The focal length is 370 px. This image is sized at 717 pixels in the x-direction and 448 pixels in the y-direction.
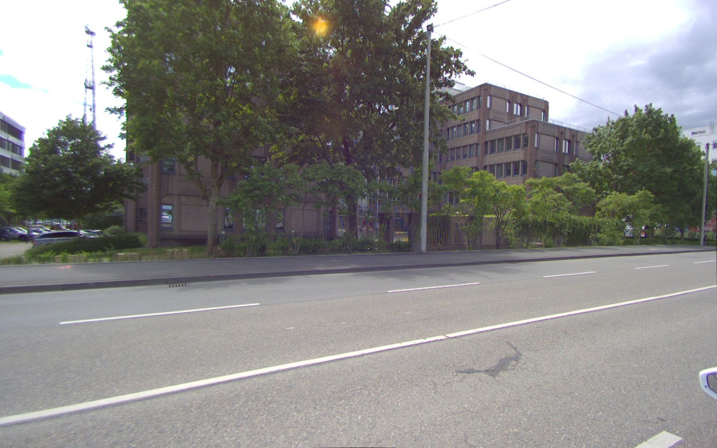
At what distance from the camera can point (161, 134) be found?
57.3ft

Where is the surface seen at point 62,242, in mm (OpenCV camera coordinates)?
(-18724, 939, 23077)

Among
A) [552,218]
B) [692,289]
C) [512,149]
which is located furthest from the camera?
[512,149]

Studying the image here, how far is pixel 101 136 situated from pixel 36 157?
13.6ft

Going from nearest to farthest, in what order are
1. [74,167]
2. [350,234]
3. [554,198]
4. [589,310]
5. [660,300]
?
[589,310] < [660,300] < [350,234] < [74,167] < [554,198]

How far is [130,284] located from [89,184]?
19.8 m

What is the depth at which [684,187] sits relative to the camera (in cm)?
3287

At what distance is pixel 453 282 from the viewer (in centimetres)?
958

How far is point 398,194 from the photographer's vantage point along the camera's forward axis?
59.6 ft

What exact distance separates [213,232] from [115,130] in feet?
17.7

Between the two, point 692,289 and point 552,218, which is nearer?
point 692,289

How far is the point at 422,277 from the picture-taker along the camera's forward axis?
1029 cm

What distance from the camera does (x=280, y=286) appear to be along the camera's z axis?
28.0 ft

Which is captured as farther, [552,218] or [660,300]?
[552,218]

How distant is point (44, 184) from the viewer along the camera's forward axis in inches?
832

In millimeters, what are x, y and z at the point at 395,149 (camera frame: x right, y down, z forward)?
(1754, -3788, 18853)

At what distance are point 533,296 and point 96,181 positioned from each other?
89.3 ft

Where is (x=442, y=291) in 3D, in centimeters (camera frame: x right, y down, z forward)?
(182, 139, 823)

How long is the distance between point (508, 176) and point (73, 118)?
4150 cm

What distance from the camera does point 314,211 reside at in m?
29.2

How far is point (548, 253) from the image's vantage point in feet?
57.2

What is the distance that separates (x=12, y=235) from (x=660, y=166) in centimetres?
7195

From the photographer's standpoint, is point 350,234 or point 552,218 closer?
point 350,234
